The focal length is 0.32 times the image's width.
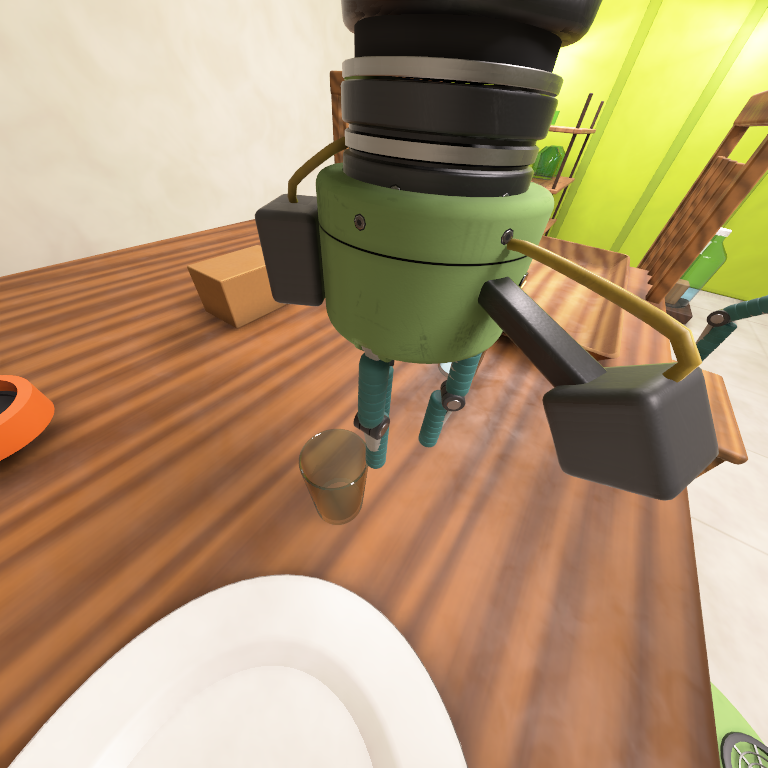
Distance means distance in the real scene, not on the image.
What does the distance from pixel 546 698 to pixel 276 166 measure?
3778 mm

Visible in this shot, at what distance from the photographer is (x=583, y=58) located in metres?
2.419

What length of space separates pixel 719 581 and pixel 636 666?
51.05 inches

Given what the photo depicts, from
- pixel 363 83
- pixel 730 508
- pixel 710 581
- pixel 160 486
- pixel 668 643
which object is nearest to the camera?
pixel 363 83

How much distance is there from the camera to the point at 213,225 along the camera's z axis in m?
2.610

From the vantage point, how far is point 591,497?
0.328m

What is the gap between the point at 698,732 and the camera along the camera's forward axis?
20.4 centimetres

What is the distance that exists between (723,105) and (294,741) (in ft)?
13.374

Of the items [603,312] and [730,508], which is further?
[730,508]

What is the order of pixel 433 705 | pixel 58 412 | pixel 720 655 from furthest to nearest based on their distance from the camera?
pixel 720 655
pixel 58 412
pixel 433 705

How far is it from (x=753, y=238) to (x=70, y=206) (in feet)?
17.274

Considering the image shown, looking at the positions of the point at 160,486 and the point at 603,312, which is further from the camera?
the point at 603,312

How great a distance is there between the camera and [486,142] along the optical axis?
2.85 inches

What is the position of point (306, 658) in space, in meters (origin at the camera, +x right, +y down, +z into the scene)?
(-0.058, 0.206, 0.212)

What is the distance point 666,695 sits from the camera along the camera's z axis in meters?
0.216

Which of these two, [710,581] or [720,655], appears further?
[710,581]

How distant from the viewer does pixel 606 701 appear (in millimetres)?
212

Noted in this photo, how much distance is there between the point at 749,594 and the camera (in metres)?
0.955

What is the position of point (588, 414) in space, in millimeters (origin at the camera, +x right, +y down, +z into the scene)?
(46, 7, 64)

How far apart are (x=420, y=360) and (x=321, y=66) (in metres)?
4.163

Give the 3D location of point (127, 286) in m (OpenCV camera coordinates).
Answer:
(-0.551, -0.210, 0.609)

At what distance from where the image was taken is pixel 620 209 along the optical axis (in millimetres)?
2792

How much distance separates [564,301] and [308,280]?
28.82 inches
